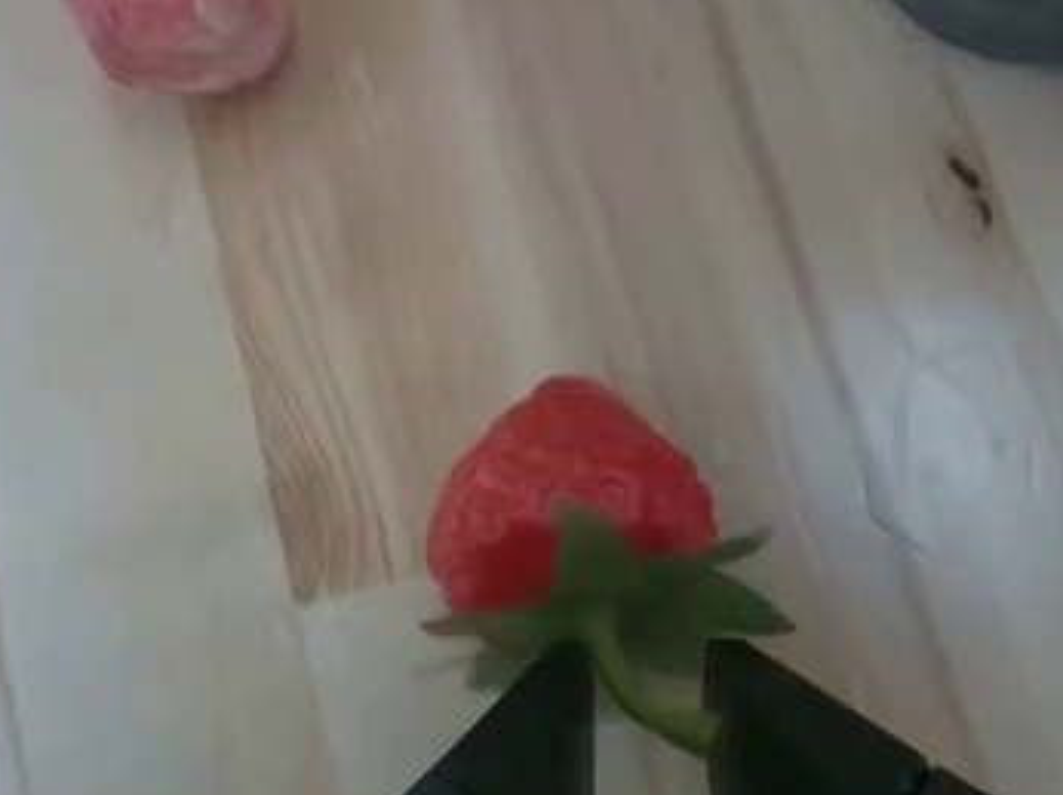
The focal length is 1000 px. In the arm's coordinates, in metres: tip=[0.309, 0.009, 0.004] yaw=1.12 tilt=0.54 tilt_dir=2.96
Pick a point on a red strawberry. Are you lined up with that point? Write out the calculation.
Red strawberry: at (557, 498)
Spot straight below the gripper: (653, 676)
Error right in the picture ≈ -0.010 m
Error up in the picture ≈ 0.020 m
Picture right, in the arm's axes = (cos(yaw), sin(yaw)) = (cos(1.12), sin(1.12)) = (0.436, 0.900)
Picture up, in the arm's axes = (-sin(yaw), cos(yaw)) = (-0.900, 0.436)
Move = error right × picture right + error up × picture up = -0.010 × (0.436, 0.900) + 0.020 × (-0.900, 0.436) = (-0.022, 0.000) m
Goal = tip + move = (0.309, 0.009) + (-0.022, 0.000) = (0.287, 0.009) m
Length of the move = √((-0.022)² + 0.000²) = 0.022 m
Lined up (within 0.02 m)? 0.022 ≥ 0.02, so no
